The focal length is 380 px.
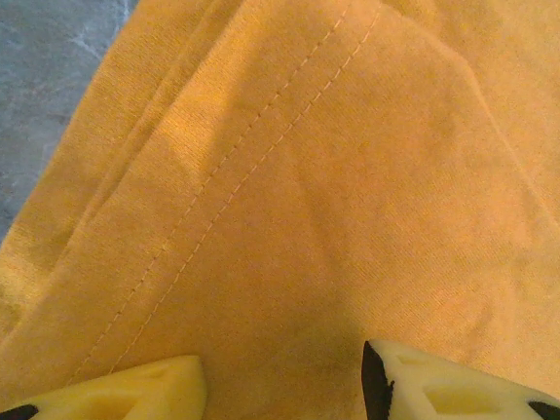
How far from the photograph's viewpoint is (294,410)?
0.316ft

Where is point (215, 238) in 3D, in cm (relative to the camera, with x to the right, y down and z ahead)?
(-1.4, 0.6, 8.5)

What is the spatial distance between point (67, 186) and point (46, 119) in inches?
0.57

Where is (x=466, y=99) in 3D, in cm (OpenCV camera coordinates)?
(4.7, -2.8, 9.7)

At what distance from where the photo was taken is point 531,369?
0.384 feet

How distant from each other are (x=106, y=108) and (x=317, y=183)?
49mm

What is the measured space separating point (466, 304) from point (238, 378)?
63 mm

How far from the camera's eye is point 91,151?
80mm

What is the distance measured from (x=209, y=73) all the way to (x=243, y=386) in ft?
0.241

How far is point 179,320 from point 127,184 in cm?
3.2

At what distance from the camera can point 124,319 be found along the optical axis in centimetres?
8.1

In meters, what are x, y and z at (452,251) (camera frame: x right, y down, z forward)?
(0.044, 0.011, 0.098)

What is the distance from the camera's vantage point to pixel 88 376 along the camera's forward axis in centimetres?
8.1

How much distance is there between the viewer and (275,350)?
0.302 ft

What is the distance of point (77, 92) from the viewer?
0.080m

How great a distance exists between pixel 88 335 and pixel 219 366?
0.030 m

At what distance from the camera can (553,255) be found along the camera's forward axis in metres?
0.110

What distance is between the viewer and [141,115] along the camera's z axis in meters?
0.081
